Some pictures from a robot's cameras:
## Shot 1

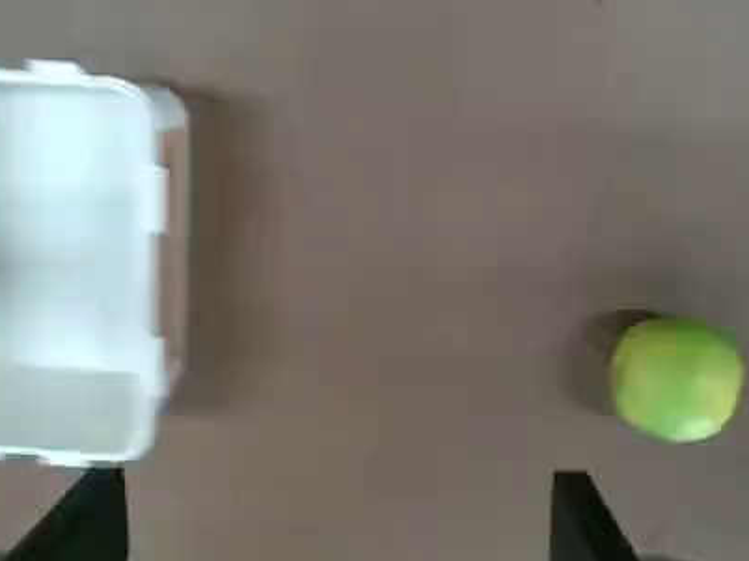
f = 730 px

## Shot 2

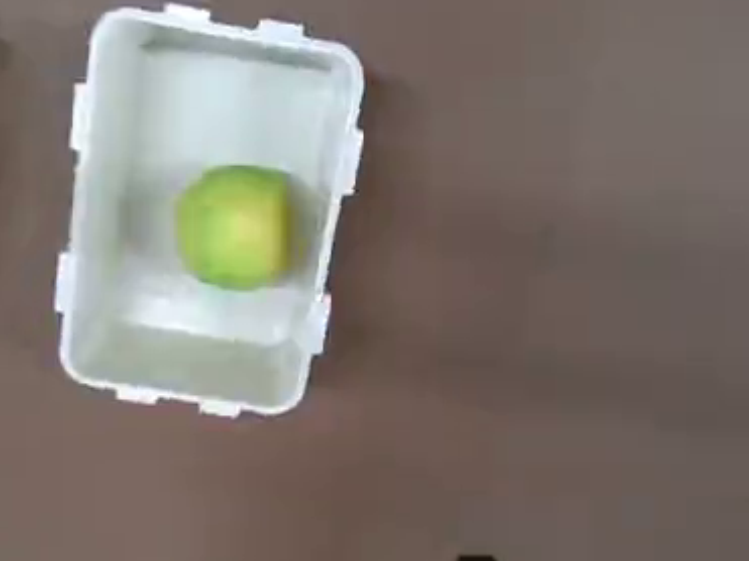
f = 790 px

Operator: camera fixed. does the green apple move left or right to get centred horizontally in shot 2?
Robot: Right
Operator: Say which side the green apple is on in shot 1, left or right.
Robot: Right
